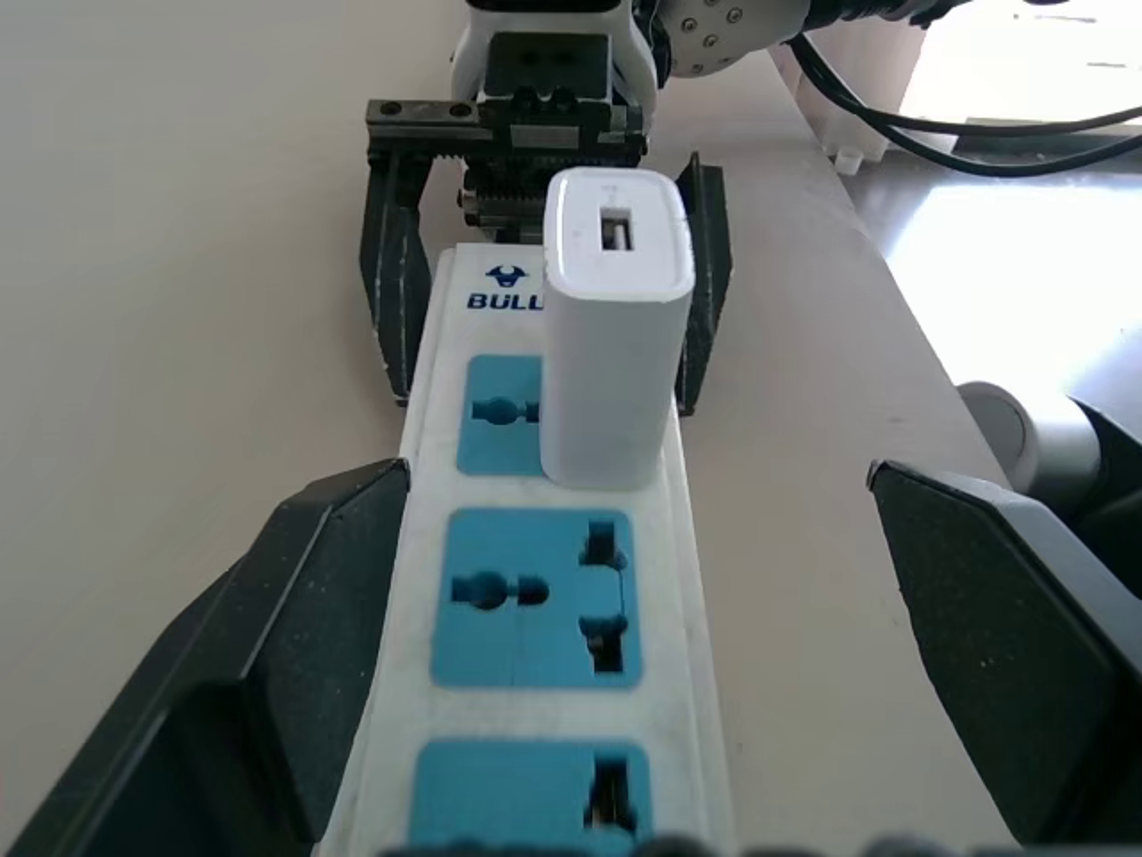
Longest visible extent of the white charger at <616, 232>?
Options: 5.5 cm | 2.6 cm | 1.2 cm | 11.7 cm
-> 5.5 cm
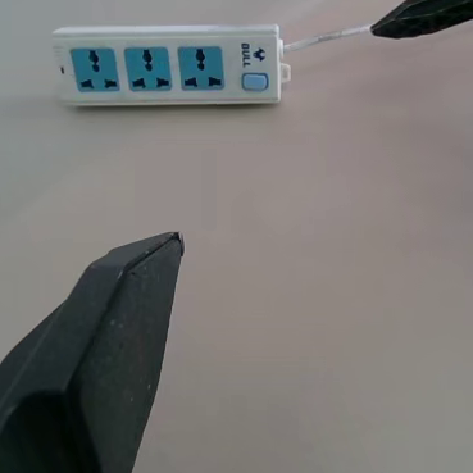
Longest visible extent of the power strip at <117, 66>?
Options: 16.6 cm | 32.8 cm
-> 16.6 cm
